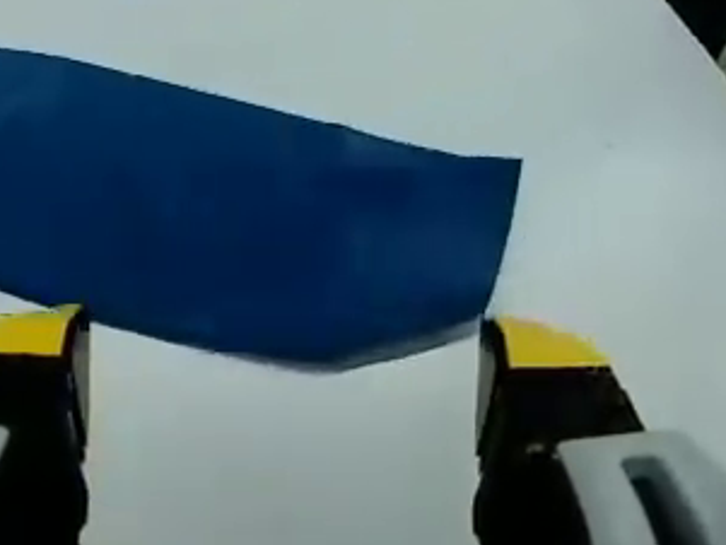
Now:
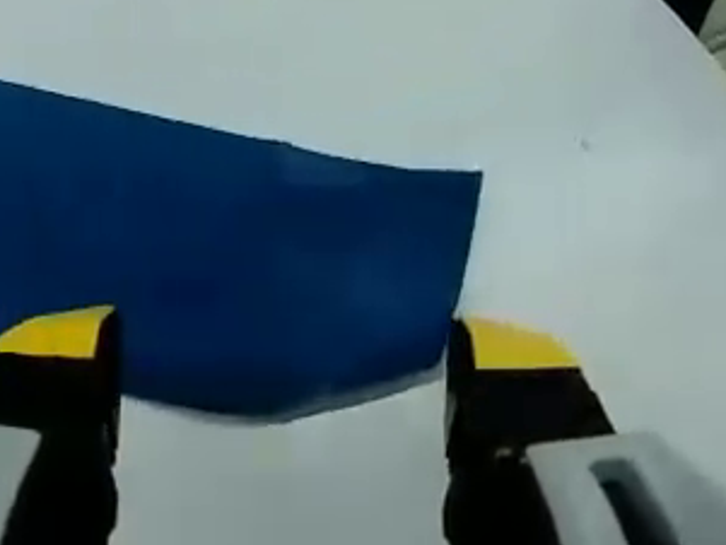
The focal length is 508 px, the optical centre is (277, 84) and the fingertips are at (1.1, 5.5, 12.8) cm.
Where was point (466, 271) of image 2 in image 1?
[504, 248]
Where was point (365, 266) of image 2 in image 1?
[415, 237]
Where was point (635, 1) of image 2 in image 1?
[660, 26]
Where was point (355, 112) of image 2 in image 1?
[407, 103]
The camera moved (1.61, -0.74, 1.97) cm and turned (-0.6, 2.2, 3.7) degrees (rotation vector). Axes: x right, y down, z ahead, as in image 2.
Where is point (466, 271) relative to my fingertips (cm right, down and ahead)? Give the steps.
Same point in image 1: (504, 248)
Lens distortion: large, but it has little effect on this depth
With the camera's turn undone = (504, 248) rotated by (0.6, -2.2, -3.7) degrees = (490, 225)
Disparity in y = 225 - 271 = -46 px
Pixels from centre = 225 - 84 = 141 px
Depth = (focal length * move down - pixels from centre * move ahead) / disparity = (508 * (-0.74) - 141 * 1.97) / (-46) = (-375.92 - 277.77) / (-46) = -653.69 / (-46) = 14.2 cm
Right of the camera: about 5.8 cm
Down from the camera: about 5.8 cm
Offset = (right, down, depth) - fingertips = (5.8, 5.8, 14.2) - (1.1, 5.5, 12.8) = (4.7, 0.3, 1.4) cm
Between the fingers? maybe
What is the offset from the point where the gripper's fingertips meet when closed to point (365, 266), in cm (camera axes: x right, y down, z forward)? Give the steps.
Same point in image 1: (415, 237)
Lens distortion: small
With the camera's turn undone = (415, 237) rotated by (0.6, -2.2, -3.7) degrees = (403, 221)
Disparity in y = 221 - 266 = -45 px
Pixels from centre = 221 - 84 = 137 px
Depth = (focal length * move down - pixels from centre * move ahead) / disparity = (508 * (-0.74) - 137 * 1.97) / (-45) = (-375.92 - 269.89) / (-45) = -645.81 / (-45) = 14.4 cm
Right of the camera: about 2.6 cm
Down from the camera: about 5.4 cm
Offset = (right, down, depth) - fingertips = (2.6, 5.4, 14.4) - (1.1, 5.5, 12.8) = (1.5, -0.1, 1.6) cm
Between the fingers? no
